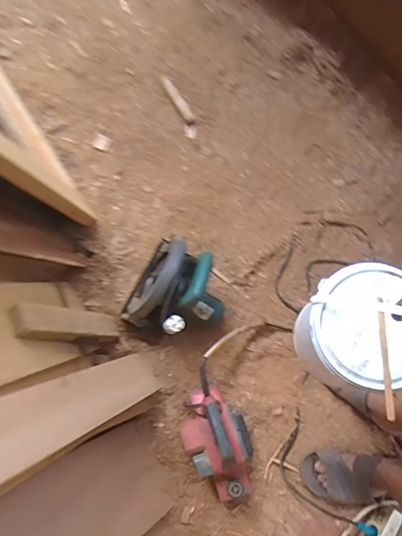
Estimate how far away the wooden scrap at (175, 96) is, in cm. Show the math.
Endpoints: (161, 75), (193, 123)
Physical span ≈ 17.6 cm
Apparent span = sqrt((193 - 161)^2 + (123 - 75)^2) = 58 px
Focal length ≈ 430 px
Distance from the camera = focal length * physical span / apparent span = 430 * 17.6 / 58 = 130.5 cm
